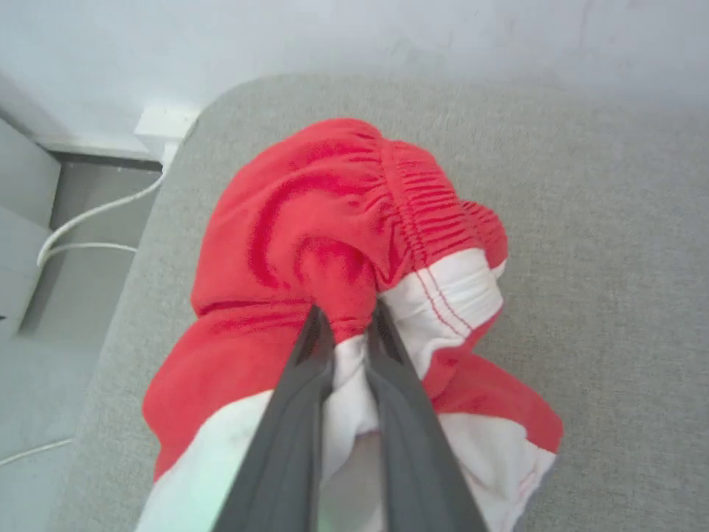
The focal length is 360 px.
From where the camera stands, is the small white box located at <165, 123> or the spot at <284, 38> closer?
The spot at <284, 38>.
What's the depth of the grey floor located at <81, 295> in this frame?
65.3 cm.
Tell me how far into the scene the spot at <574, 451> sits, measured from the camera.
15.9 cm.
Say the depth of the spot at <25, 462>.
55.3 cm.
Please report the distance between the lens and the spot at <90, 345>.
61.8 cm.
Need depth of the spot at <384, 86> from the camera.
27.1 cm.
